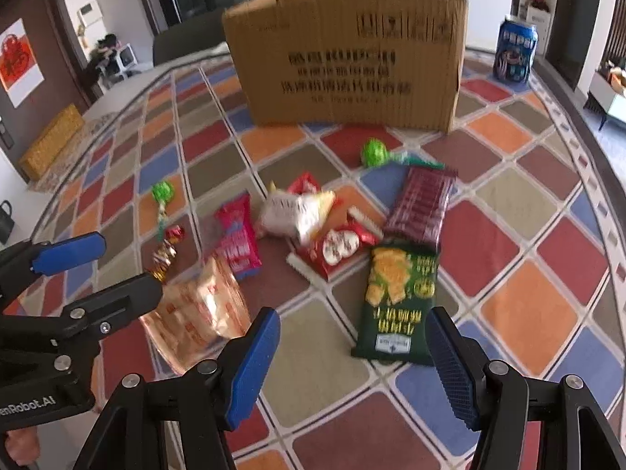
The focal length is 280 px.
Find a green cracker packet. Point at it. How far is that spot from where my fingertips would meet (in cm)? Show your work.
Where the fingertips would meet: pixel (354, 313), depth ≈ 12.9 cm
Green cracker packet: pixel (400, 290), depth ≈ 17.9 cm
Ahead = object depth - fingertip depth = 17.9 - 12.9 = 5.0 cm
Right of the fingertips ≈ 3.0 cm
Down from the fingertips ≈ -0.1 cm
Distance = √(ahead² + right² + down²) = √(5.0² + 3.0² + (-0.1)²) = 5.8 cm
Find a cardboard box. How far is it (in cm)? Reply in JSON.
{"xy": [362, 51], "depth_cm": 21.5}
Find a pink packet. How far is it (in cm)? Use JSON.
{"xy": [238, 245], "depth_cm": 20.3}
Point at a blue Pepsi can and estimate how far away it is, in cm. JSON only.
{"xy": [514, 49], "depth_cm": 30.1}
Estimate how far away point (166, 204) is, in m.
0.26
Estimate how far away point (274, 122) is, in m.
0.31
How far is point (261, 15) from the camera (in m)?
0.19
